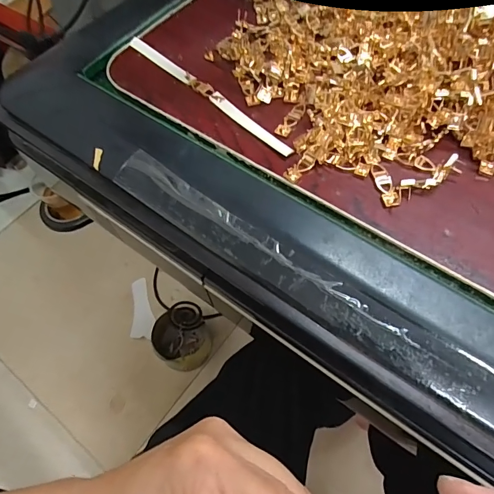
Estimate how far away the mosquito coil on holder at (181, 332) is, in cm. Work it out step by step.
Edge pixels: (183, 301), (183, 371)
True size: about 17.0 cm
Size in the image = 371 - 301 = 70 px
Focal length: about 390 px
Distance = focal length * true size / size in the image = 390 * 17.0 / 70 = 94.7 cm
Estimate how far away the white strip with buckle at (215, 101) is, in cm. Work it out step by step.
Edge pixels: (132, 39), (292, 153)
True size: about 17.7 cm
Size in the image = sqrt((292 - 132)^2 + (153 - 39)^2) = 196 px
Distance = focal length * true size / size in the image = 390 * 17.7 / 196 = 35.2 cm
